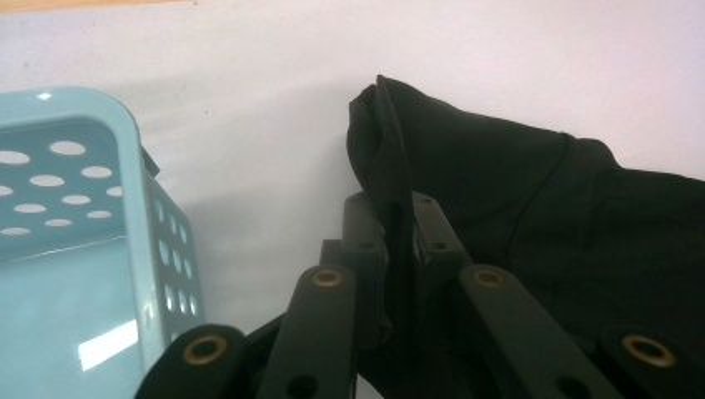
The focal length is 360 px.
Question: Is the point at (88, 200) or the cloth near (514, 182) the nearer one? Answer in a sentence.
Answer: Out of the point at (88, 200) and the cloth near (514, 182), closest to the camera is the point at (88, 200).

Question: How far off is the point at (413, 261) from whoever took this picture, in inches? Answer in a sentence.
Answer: The point at (413, 261) has a depth from the camera of 3 in.

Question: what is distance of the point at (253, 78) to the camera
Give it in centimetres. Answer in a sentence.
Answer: From where the picture was taken, the point at (253, 78) is about 21 cm away.

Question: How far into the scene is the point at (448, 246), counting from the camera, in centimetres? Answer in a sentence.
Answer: The camera sees the point at (448, 246) at a depth of 8 cm.

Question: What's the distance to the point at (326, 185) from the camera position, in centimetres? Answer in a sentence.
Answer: The distance between the lens and the point at (326, 185) is 19 cm.

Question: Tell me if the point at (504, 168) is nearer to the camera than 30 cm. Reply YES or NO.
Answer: YES.

